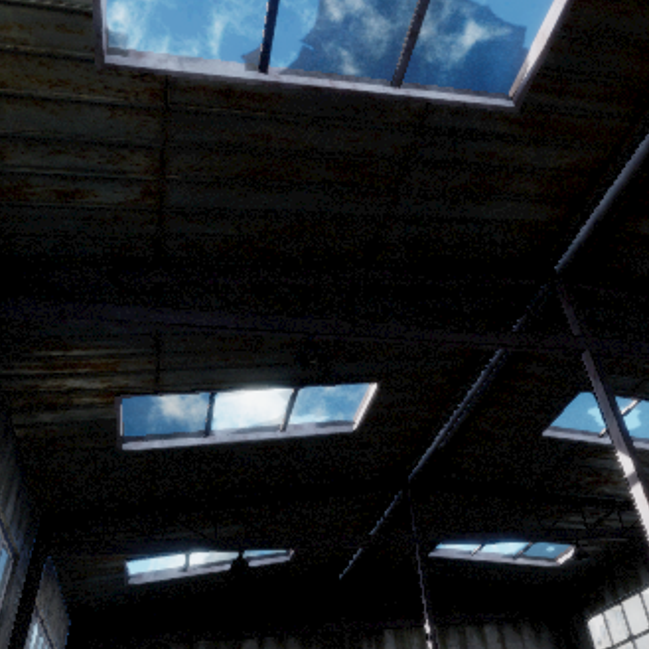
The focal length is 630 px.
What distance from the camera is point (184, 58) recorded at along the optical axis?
6034 mm

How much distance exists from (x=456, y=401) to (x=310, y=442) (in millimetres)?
3082

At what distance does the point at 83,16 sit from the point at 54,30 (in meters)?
0.30

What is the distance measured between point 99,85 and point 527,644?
22.8 meters

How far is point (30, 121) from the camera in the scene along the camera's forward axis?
6.23m

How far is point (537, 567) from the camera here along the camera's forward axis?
69.3 ft

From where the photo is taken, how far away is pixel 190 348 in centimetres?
989

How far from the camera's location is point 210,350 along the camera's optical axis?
32.9ft

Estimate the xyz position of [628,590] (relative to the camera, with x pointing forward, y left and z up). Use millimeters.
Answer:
(19726, -9360, -7937)

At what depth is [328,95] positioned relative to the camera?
21.0ft

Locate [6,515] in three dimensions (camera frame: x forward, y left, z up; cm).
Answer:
(1136, 505, -295)

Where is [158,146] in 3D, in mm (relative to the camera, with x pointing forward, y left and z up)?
(6682, 1724, 1925)

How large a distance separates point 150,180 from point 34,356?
3756 millimetres

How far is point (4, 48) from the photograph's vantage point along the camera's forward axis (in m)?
5.57

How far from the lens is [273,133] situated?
22.0 feet

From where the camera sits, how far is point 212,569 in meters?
19.1
